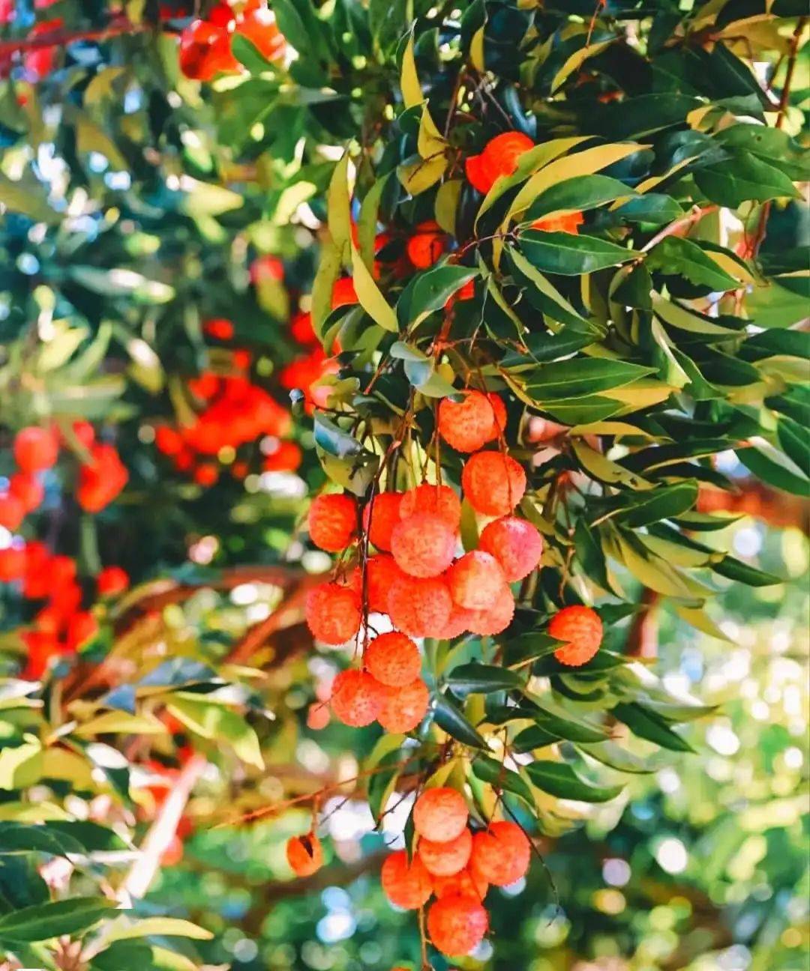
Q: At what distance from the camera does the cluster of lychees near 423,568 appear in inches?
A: It's 29.5 in away.
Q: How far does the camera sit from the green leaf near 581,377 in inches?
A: I'd estimate 30.1 in.
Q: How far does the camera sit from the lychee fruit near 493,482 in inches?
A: That's 30.9 in.
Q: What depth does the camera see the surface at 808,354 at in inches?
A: 34.7 in or so.
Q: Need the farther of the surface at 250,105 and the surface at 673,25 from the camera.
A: The surface at 250,105, it's more distant.
